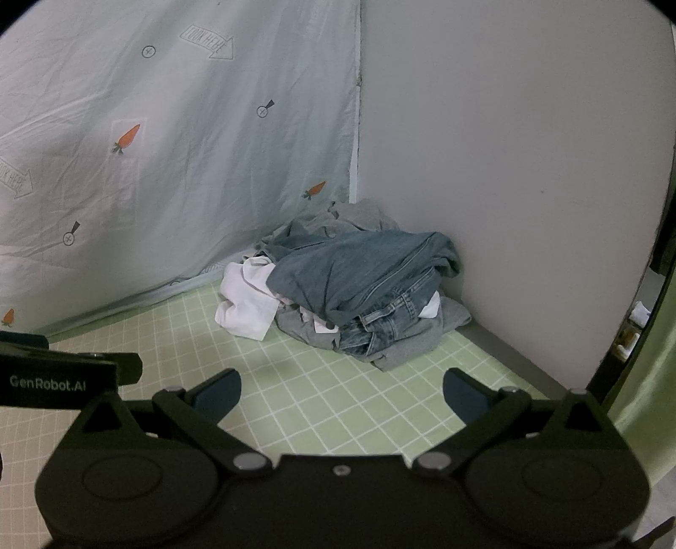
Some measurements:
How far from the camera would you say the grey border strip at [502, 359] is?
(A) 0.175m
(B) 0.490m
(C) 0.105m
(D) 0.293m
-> (B) 0.490m
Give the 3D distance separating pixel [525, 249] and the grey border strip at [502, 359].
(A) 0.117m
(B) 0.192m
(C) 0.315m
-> (B) 0.192m
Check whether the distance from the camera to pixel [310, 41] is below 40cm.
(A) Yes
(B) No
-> (B) No
